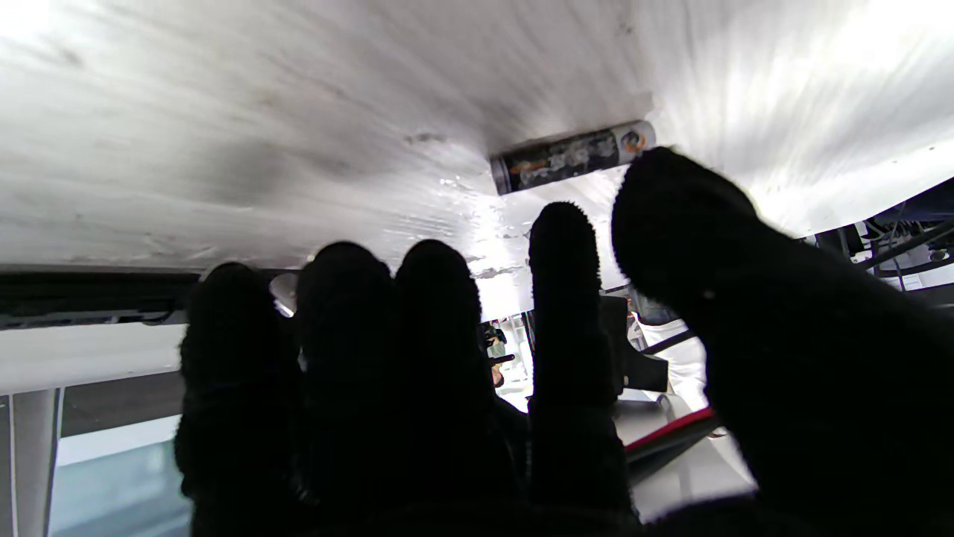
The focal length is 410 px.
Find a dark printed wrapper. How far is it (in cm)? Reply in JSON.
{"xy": [573, 156], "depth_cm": 10.3}
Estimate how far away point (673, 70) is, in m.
0.086
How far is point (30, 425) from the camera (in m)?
0.374
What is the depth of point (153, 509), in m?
0.450
